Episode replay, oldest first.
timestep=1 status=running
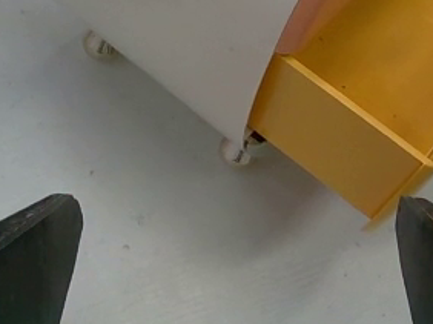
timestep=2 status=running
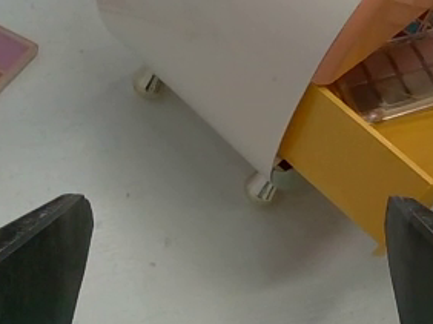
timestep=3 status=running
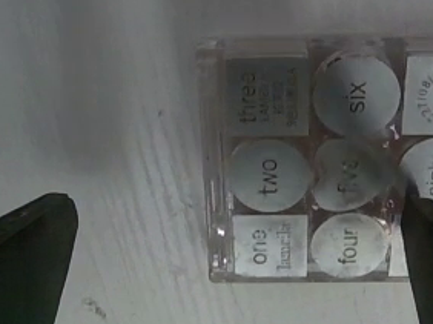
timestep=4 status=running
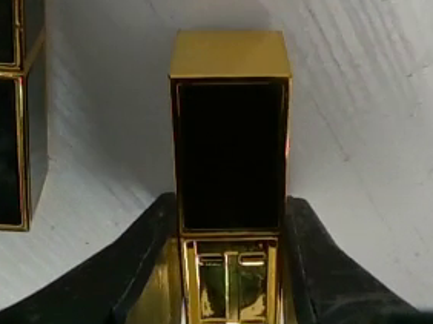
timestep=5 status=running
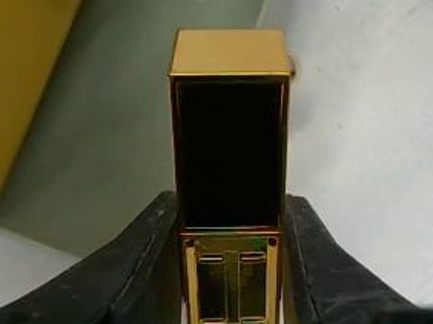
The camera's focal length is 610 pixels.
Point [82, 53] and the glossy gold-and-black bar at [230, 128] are 228mm apart.
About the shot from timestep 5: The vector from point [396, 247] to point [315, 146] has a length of 70mm.
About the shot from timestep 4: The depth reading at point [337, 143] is 150mm.
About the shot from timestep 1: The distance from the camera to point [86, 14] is 331mm.
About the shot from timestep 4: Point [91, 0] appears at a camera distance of 127mm.
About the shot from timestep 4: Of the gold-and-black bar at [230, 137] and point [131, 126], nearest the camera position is the gold-and-black bar at [230, 137].
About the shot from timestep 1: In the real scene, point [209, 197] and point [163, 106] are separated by 74mm, point to point.
